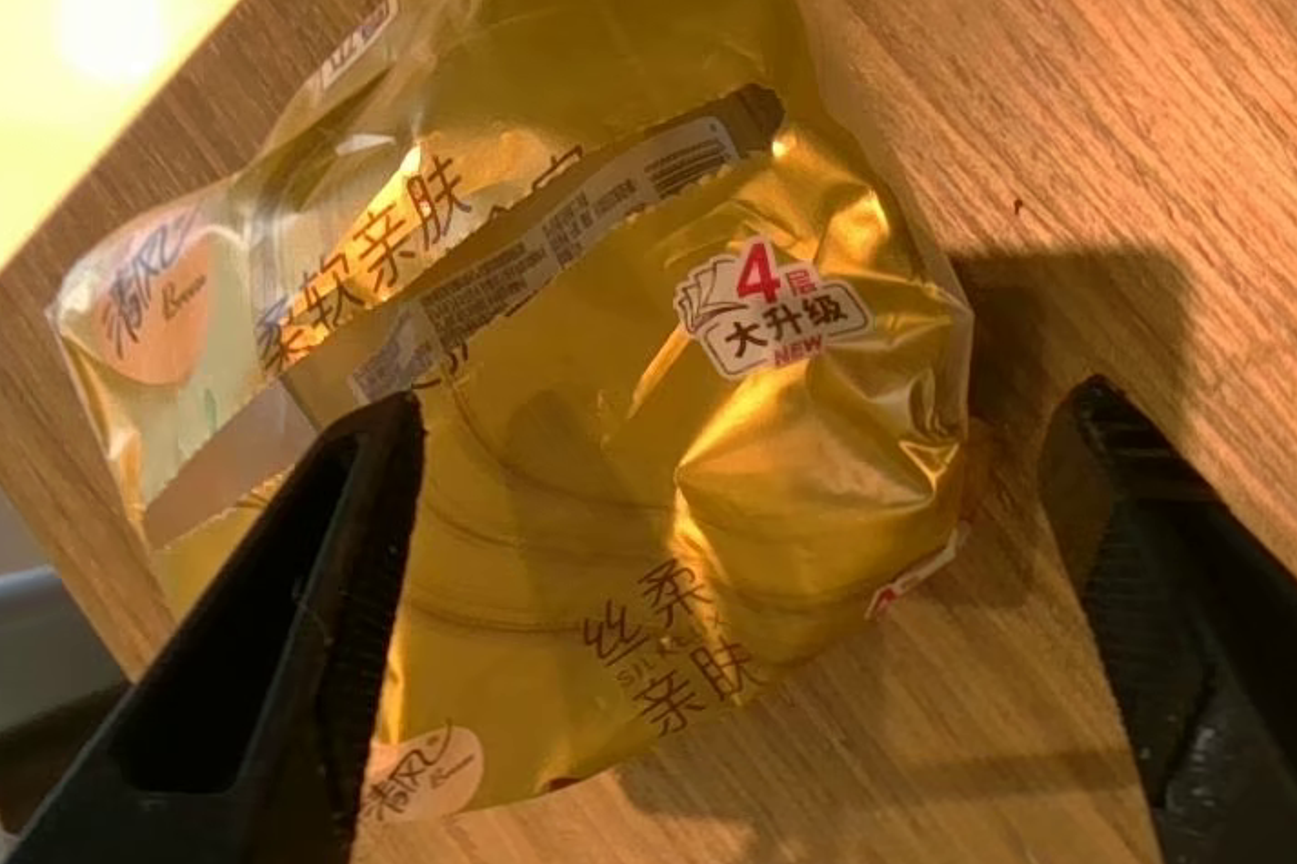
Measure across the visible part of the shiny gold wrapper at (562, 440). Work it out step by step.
Physical span ≈ 13.1 cm
Edges: (345, 46), (714, 715)
Span in pixels = sqrt((714 - 345)^2 + (715 - 46)^2) = 764 px
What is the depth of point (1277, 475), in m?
0.200
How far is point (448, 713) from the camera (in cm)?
19.6
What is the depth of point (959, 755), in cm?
22.3
